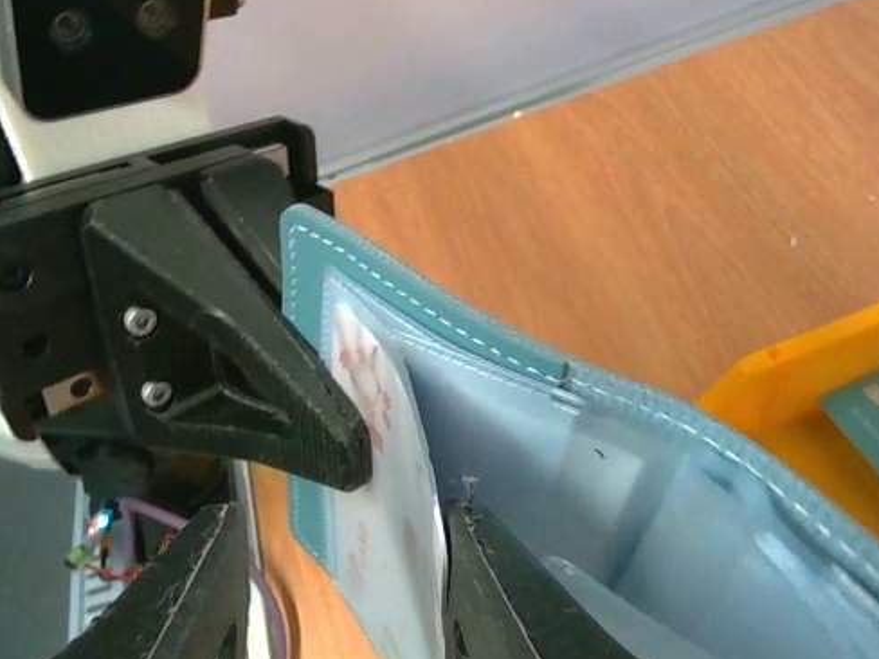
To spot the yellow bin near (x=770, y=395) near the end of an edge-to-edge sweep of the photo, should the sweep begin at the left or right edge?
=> Left
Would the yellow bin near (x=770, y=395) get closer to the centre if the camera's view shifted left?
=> No
